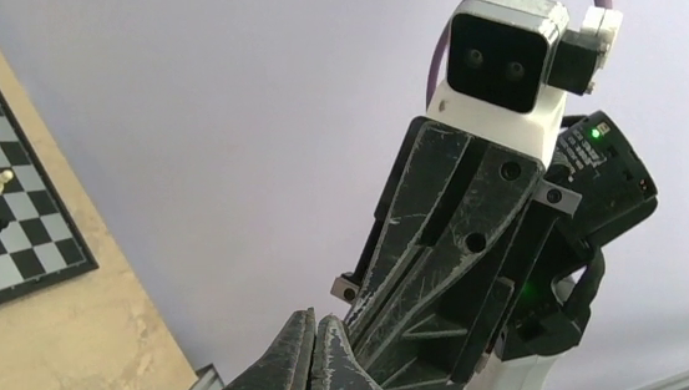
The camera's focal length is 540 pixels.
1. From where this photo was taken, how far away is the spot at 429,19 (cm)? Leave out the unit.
72.4
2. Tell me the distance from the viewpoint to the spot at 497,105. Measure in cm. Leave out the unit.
23.8
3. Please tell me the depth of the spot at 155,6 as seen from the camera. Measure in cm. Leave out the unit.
78.5
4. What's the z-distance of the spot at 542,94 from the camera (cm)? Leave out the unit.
23.1
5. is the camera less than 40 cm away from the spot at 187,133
no
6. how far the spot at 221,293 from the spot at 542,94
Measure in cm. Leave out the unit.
68.9
